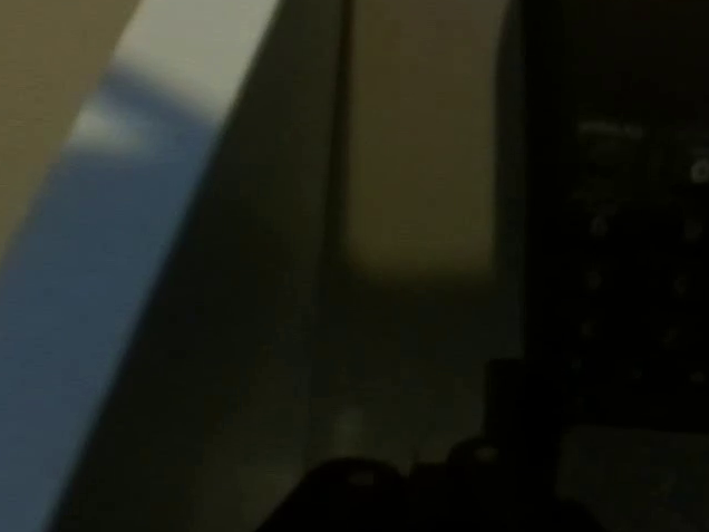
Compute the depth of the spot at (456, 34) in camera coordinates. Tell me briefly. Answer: From the viewpoint of this photo, the spot at (456, 34) is 13.3cm away.
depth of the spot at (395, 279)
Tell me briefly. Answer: The spot at (395, 279) lies at roughly 19.6cm from the camera.
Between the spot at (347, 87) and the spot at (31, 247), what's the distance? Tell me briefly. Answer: The direct distance between the spot at (347, 87) and the spot at (31, 247) works out to 7.9cm.
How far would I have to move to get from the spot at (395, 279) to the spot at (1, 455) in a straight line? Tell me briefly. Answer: The distance from the spot at (395, 279) to the spot at (1, 455) is 12.7cm.
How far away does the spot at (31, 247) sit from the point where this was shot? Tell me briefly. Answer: The spot at (31, 247) sits 8.3cm from the camera.
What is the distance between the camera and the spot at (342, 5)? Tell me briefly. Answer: The spot at (342, 5) has a depth from the camera of 13.5cm.
